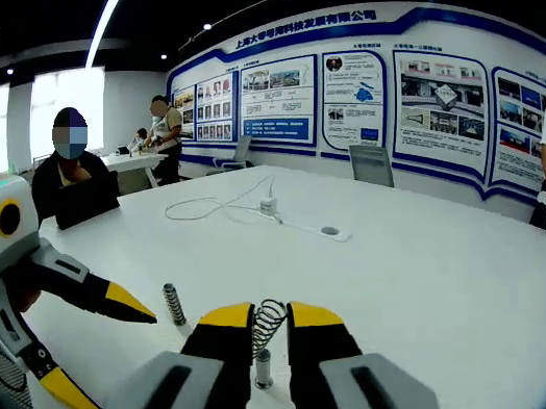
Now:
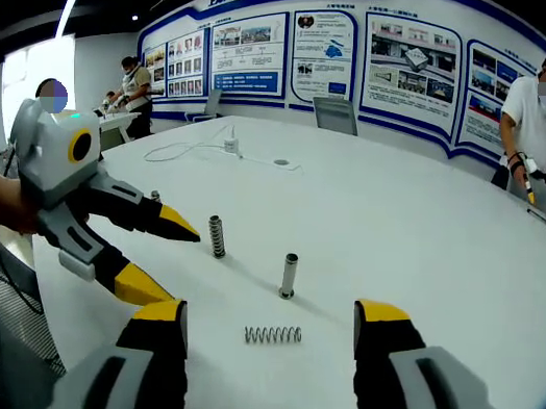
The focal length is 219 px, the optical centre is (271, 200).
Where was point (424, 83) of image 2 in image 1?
[455, 122]
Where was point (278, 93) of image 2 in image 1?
[310, 140]
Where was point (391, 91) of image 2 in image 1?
[423, 133]
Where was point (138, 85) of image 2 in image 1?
[168, 126]
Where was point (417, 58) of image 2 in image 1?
[446, 96]
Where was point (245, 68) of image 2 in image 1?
[275, 113]
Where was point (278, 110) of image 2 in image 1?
[310, 159]
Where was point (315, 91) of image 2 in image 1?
[347, 138]
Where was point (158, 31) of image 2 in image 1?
[187, 73]
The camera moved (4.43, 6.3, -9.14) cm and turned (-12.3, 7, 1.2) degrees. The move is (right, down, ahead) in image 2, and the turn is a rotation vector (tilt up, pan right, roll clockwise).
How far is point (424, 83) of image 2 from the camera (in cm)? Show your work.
In image 1: (455, 122)
Lens distortion: too large to triangulate
Estimated depth ≈ 142.8 cm
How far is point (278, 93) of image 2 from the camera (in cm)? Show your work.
In image 1: (310, 140)
Lens distortion: too large to triangulate
Estimated depth ≈ 229.1 cm
